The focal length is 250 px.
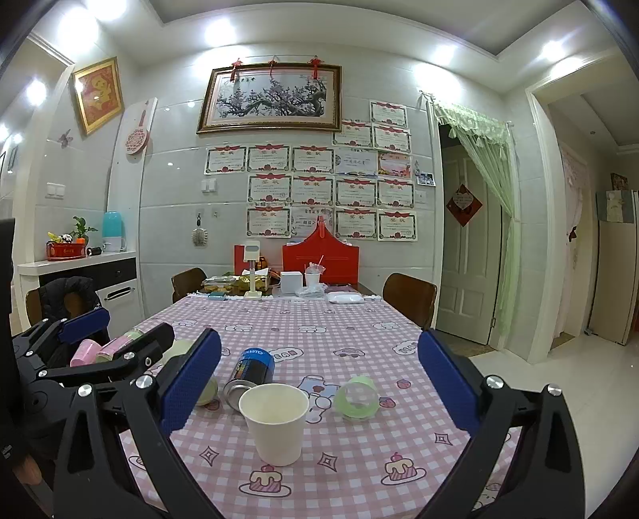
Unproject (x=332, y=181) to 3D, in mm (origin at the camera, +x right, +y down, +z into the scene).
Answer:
(89, -488, 1477)

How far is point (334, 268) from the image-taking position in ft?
4.304

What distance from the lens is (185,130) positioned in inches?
53.25

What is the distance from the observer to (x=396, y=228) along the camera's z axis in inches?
60.49

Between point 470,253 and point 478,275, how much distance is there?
224 mm

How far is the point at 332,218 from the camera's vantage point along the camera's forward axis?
149.9 centimetres

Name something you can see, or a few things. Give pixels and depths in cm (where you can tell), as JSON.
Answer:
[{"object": "green tape roll", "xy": [356, 397], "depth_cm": 32.7}, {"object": "blue can", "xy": [250, 373], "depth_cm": 31.6}, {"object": "white paper cup", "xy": [276, 423]}, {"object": "pink checked table", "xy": [320, 331], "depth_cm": 65.3}]

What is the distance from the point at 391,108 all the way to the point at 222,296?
1607 mm

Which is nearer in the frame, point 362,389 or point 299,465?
point 299,465

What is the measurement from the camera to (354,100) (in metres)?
1.430

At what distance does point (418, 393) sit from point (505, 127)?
237.3cm

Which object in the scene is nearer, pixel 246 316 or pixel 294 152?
pixel 246 316

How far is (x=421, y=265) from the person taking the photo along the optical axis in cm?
157.5

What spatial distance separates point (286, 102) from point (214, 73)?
64.6 cm

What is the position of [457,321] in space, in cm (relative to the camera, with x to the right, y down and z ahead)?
(141.4, 62.6, 218.2)

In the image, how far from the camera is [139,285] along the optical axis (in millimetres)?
1408

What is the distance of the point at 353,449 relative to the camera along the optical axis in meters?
0.240
